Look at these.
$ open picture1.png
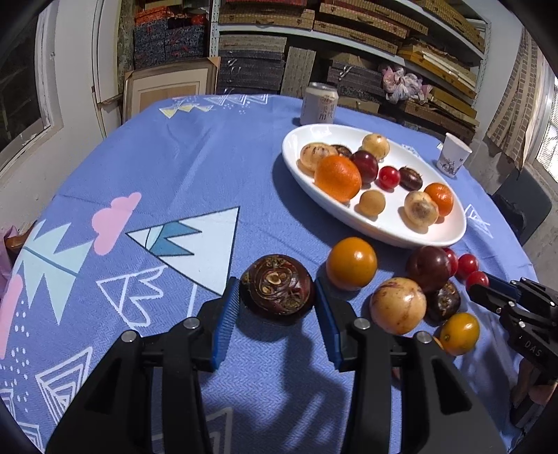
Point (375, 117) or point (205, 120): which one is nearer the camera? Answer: point (205, 120)
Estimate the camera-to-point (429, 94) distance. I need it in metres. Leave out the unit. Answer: 0.916
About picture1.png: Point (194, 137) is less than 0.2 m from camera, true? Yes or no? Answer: no
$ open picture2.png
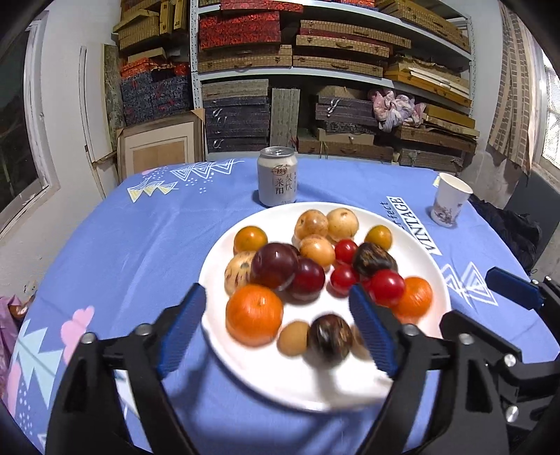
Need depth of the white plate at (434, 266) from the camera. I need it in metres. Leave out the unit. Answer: 0.197
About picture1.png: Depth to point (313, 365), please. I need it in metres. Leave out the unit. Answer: 0.116
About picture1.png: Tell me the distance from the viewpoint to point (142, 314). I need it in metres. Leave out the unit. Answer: 0.122
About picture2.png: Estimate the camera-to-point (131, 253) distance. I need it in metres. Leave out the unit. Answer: 0.265
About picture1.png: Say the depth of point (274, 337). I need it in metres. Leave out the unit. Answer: 0.127
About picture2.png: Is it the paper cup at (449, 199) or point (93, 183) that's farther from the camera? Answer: point (93, 183)
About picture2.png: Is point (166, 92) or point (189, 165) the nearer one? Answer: point (189, 165)
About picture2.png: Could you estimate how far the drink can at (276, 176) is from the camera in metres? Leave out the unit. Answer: 0.321
